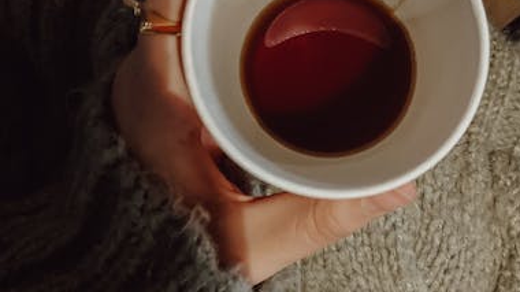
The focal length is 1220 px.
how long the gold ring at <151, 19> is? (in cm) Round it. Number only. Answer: 2
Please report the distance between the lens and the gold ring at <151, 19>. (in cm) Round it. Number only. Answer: 36
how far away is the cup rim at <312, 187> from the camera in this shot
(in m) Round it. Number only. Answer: 0.33
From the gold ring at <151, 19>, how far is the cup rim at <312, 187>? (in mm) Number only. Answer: 72
